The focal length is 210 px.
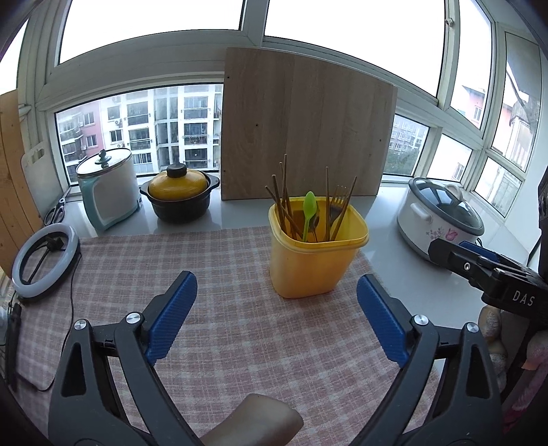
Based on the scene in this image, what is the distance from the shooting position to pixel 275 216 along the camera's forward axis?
0.296 m

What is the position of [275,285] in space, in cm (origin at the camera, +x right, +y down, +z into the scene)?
(0.1, 11.8, 34.8)

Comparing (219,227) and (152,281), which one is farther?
(219,227)

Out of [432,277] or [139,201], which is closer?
[432,277]

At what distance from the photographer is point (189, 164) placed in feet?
2.071

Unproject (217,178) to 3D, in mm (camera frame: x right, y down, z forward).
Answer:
(-143, -94, 507)

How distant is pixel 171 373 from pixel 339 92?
718mm

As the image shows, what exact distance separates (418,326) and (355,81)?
0.638 meters

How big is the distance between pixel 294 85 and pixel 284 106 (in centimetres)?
6.4

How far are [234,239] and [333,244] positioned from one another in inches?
9.70

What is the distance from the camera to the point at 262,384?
0.221 metres

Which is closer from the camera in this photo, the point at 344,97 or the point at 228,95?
the point at 228,95

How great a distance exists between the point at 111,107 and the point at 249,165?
48.1 centimetres

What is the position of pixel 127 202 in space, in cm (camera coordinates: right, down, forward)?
(-37.3, -3.6, 43.9)

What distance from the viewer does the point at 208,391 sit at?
0.652ft

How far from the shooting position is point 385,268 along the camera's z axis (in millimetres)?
425

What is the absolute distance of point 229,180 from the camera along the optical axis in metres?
0.551

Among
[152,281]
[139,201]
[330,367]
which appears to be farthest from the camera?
[139,201]

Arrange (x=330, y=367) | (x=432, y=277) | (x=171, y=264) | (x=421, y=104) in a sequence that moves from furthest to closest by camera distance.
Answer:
(x=421, y=104)
(x=432, y=277)
(x=171, y=264)
(x=330, y=367)

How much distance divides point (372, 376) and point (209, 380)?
0.241 metres

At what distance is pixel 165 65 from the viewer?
372mm

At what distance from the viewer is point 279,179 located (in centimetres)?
59.2

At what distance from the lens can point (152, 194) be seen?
420mm
